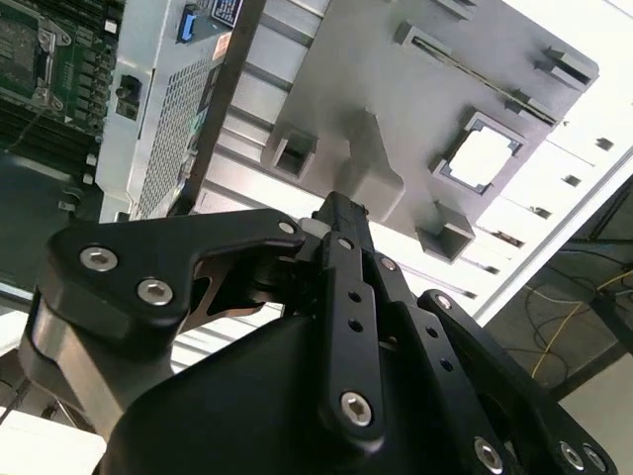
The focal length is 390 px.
Q1. Estimate how far from the lens the spot at pixel 497,17 is.
A) 0.210 m B) 0.297 m
A1. B) 0.297 m

Q2. What's the length of the vector from the spot at pixel 48,124 to the spot at pixel 77,97?
A) 0.067 m B) 0.040 m
A2. B) 0.040 m

Q3. Tell me which of the spot at pixel 48,124 and the spot at pixel 544,426 is more distant from the lens.
A) the spot at pixel 544,426 B) the spot at pixel 48,124
A3. B) the spot at pixel 48,124

Q4. I need to know which is nearer the camera, the spot at pixel 453,281 or the spot at pixel 212,215.
A) the spot at pixel 453,281 B) the spot at pixel 212,215
A4. B) the spot at pixel 212,215

Q5. Estimate how far from the lens the spot at pixel 490,345 is.
A) 0.048 m B) 0.105 m
A5. B) 0.105 m

